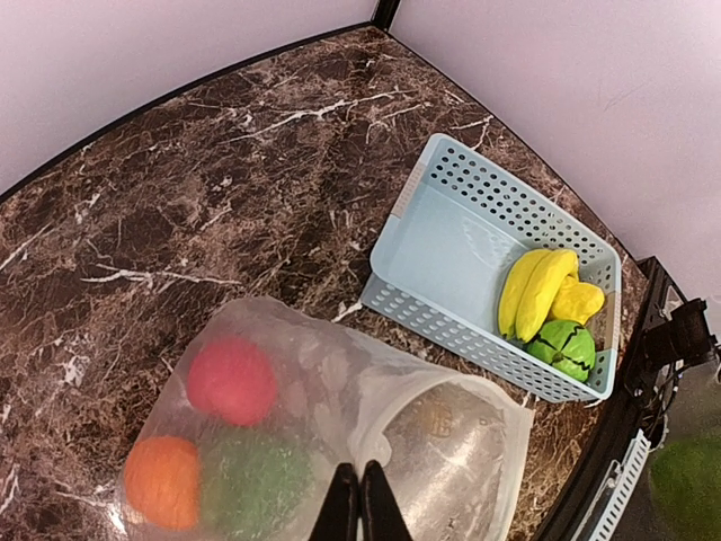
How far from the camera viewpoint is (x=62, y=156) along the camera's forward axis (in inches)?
14.83

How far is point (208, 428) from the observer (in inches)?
10.59

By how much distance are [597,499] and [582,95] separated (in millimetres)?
616

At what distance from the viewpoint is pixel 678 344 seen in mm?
388

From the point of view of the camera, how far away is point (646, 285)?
543 mm

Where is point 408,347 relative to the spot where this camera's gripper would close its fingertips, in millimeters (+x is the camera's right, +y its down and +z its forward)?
(57, 23, 298)

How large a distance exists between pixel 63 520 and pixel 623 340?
2.377ft

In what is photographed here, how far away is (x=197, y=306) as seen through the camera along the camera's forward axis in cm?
35.3

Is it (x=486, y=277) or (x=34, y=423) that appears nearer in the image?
(x=34, y=423)

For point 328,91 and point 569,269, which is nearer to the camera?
point 569,269

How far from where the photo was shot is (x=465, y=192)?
466mm

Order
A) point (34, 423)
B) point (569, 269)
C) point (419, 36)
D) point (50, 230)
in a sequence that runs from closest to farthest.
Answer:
point (34, 423) → point (50, 230) → point (569, 269) → point (419, 36)

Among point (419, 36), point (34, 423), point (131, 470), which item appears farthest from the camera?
point (419, 36)

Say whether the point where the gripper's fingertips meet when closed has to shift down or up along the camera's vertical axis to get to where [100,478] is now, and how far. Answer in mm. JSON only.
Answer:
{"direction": "down", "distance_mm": 130}

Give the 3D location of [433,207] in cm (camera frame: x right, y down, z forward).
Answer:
(10.3, -8.0, 47.1)

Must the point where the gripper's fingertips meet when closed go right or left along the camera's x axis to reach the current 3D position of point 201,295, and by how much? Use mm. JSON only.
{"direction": "left", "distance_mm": 148}

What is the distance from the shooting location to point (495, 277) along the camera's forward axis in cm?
45.2

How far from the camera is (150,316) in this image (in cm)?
33.6

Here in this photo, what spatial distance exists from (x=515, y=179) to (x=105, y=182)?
0.480 meters

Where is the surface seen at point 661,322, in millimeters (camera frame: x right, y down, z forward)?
(527, 86, 504)

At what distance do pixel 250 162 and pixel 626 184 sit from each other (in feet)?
2.051

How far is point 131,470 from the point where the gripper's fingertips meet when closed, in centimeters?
24.4

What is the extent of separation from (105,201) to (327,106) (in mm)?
320

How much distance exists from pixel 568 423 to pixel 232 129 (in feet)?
1.826

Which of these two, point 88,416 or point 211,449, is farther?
point 88,416

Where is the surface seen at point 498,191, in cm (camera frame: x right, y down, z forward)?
(18.0, -9.9, 44.2)

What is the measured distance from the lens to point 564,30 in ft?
1.577
